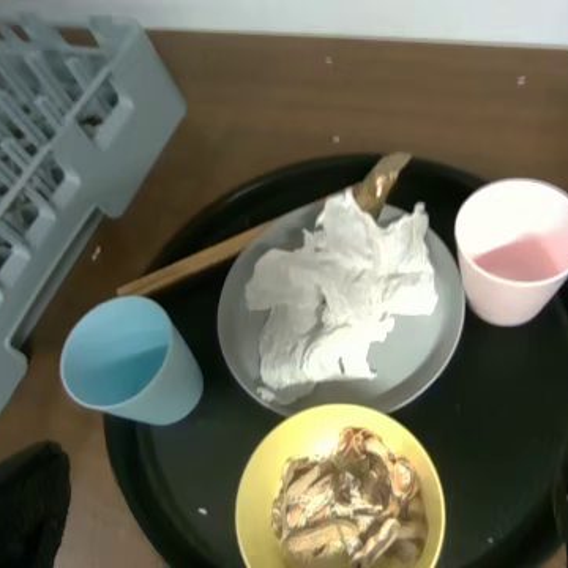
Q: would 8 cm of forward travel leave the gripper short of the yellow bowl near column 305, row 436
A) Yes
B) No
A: A)
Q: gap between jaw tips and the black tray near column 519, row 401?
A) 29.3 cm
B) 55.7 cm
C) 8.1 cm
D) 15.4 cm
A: A)
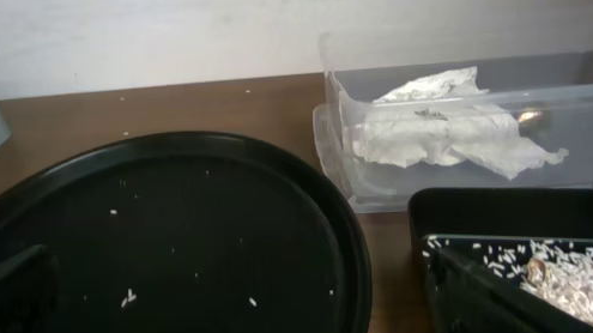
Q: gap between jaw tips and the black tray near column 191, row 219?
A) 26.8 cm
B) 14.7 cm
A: A)
